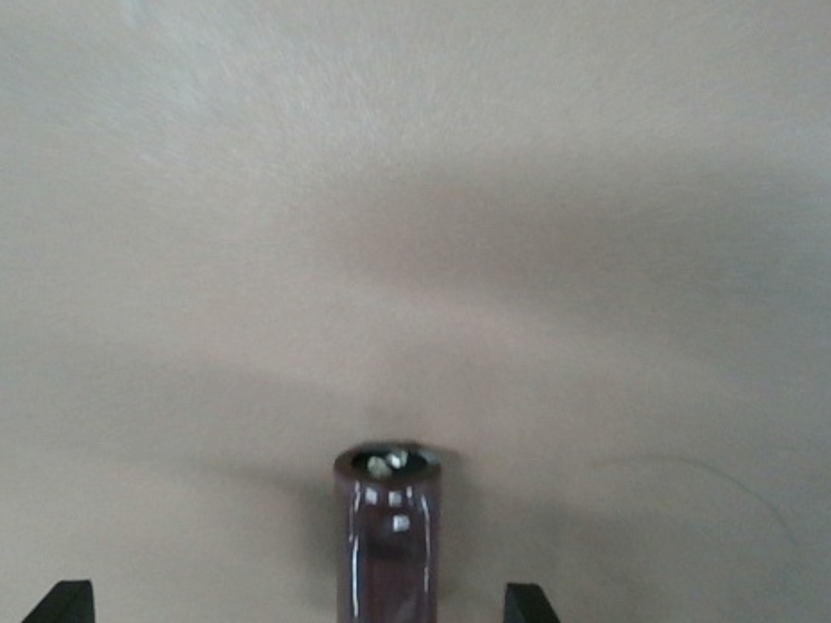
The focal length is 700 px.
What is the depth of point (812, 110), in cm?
16.4
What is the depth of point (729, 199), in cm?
17.2
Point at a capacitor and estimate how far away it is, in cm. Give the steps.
Location: (387, 579)
Endpoints: (339, 561), (437, 561)
Size in pixels = 437 - 339 = 98 px
Real size ≈ 2.7 cm
Distance from the camera = focal length × real size / size in pixels = 700 × 2.7 / 98 = 19.3 cm
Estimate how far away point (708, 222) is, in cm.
17.4
